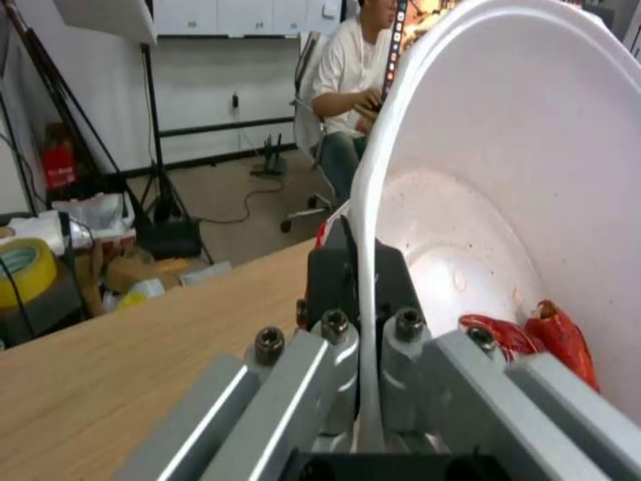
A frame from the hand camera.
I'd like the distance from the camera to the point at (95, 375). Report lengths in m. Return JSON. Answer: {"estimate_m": 0.449}
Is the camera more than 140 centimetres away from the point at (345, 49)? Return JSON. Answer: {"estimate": true}
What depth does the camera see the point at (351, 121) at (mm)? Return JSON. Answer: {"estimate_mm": 1855}
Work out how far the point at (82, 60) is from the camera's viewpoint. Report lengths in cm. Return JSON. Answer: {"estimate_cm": 209.4}
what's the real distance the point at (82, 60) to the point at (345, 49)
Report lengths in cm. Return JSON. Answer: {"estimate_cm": 173.4}
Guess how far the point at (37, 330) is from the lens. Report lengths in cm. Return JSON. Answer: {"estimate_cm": 66.2}
